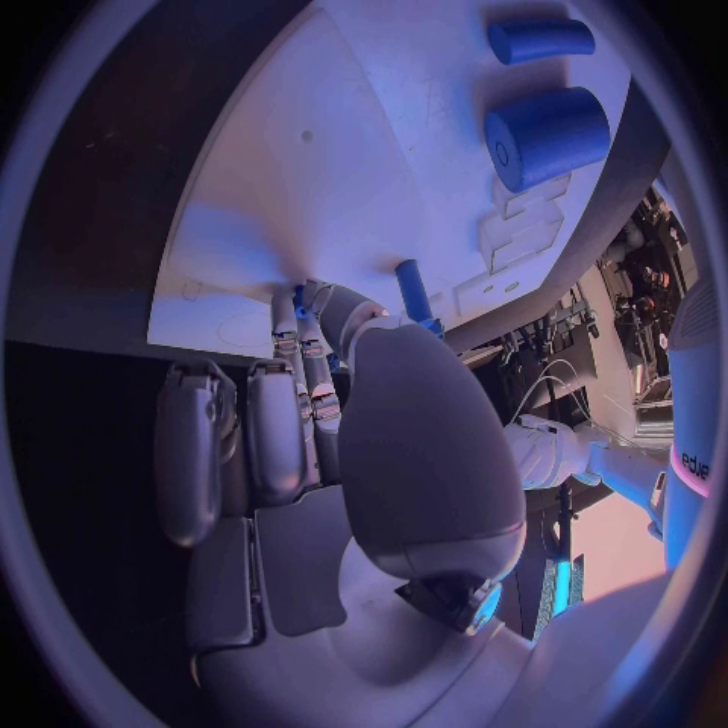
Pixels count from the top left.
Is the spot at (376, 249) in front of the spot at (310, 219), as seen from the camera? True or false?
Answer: false
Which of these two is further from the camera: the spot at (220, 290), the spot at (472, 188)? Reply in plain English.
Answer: The spot at (220, 290) sits farther back.
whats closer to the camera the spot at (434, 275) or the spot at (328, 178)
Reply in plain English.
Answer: Going with the spot at (328, 178).
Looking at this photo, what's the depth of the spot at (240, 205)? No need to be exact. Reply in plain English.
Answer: Somewhere near 72 millimeters.
